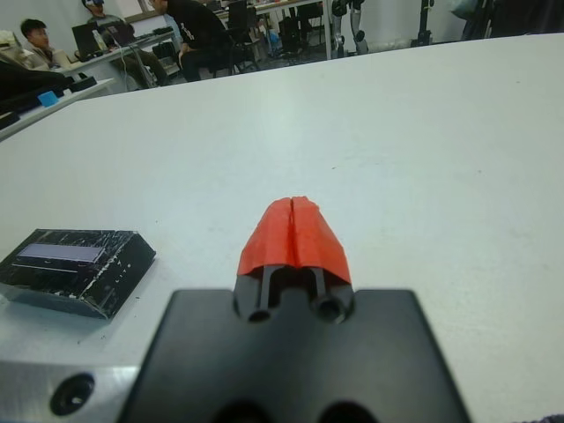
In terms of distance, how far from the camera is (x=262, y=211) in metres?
0.223

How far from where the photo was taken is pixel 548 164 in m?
0.200

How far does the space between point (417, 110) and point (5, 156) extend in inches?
32.04

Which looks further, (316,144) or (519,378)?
(316,144)

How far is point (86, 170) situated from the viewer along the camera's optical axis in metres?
0.380

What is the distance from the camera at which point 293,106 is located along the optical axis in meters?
0.422

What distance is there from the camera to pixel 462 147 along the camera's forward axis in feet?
0.791

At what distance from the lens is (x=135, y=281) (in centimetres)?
18.5

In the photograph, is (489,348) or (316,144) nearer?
(489,348)

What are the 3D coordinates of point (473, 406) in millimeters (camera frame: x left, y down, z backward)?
(-71, 70, -101)

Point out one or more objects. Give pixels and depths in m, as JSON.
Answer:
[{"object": "low black block", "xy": [119, 274], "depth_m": 0.175}]

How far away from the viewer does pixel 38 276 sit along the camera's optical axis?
17.5 cm

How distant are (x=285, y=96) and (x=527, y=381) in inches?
19.07

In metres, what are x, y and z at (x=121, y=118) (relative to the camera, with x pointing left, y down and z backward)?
(0.378, -0.245, -0.584)

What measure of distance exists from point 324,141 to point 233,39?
2.379m

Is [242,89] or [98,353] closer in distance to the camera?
[98,353]

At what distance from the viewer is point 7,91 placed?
939 mm

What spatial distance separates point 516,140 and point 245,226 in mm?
253
